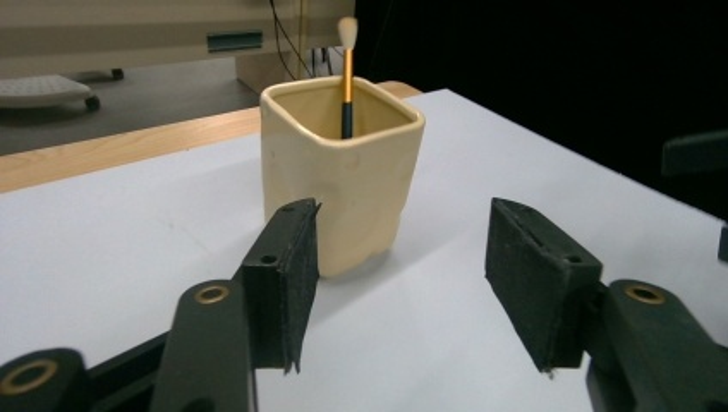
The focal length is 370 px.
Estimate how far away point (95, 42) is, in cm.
111.9
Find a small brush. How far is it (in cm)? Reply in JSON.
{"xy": [347, 124], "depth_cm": 25.4}
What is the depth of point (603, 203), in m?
0.38
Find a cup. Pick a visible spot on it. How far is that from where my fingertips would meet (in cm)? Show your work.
Where the fingertips would meet: at (396, 230), depth: about 11.4 cm
Cup: at (352, 172), depth: about 20.0 cm
Forward = object depth - fingertip depth = 20.0 - 11.4 = 8.6 cm
Right of the fingertips: about -1.6 cm
Down from the fingertips: about -2.6 cm
Straight-line distance = sqrt(forward^2 + right^2 + down^2) = sqrt(8.6^2 + (-1.6)^2 + (-2.6)^2) = 9.1 cm
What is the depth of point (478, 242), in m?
0.31
